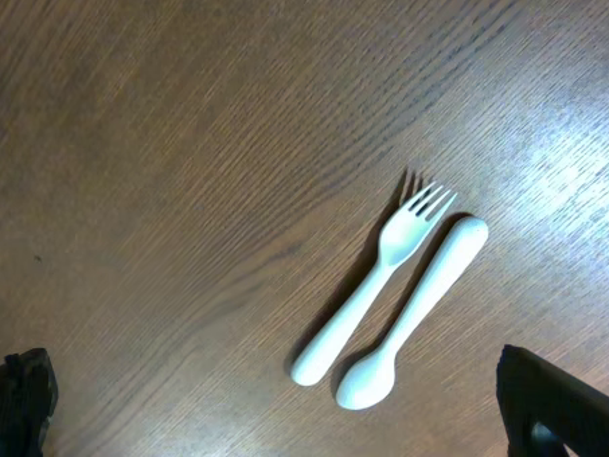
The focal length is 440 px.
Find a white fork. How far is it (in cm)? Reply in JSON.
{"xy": [408, 227], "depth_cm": 25.4}
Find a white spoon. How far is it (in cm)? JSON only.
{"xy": [369, 378], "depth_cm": 29.1}
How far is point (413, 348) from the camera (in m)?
0.291
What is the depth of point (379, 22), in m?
0.220
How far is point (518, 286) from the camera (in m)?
0.275
